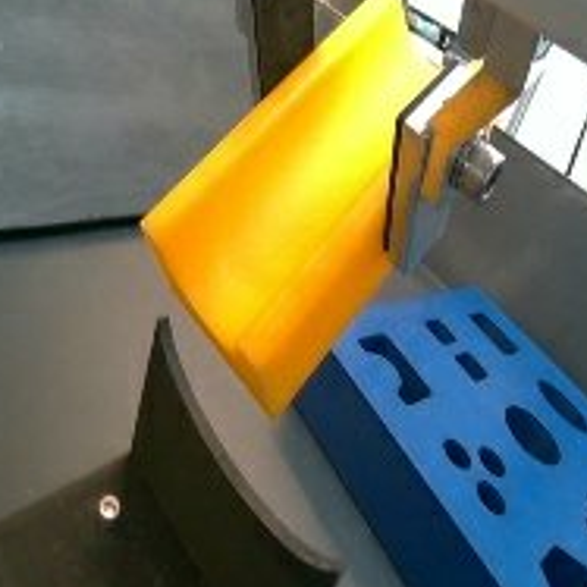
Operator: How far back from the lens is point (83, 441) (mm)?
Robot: About 272 mm.
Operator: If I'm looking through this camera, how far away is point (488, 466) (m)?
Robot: About 0.31 m.
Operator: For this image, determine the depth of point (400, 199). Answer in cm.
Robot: About 12 cm.
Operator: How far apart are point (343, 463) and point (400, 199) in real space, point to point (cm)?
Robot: About 22 cm.
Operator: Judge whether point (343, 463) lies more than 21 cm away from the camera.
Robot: Yes.
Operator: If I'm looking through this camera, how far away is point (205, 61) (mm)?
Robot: About 497 mm.
